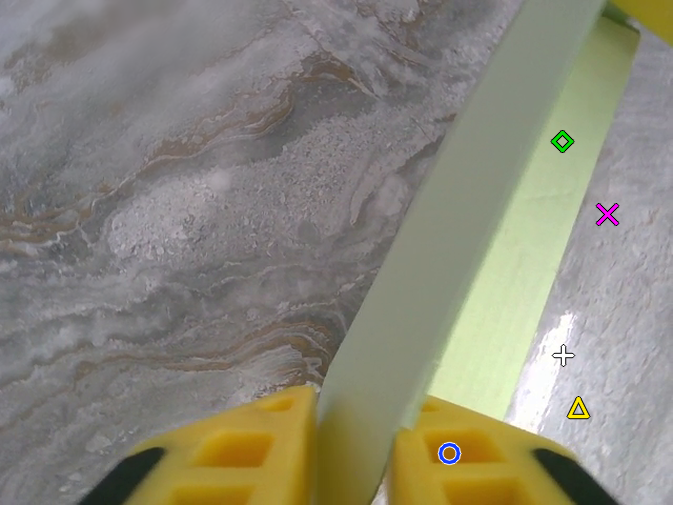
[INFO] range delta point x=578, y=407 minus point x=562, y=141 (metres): 0.073
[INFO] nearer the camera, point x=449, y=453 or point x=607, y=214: point x=449, y=453
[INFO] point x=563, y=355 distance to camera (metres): 0.211
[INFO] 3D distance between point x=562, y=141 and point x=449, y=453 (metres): 0.107
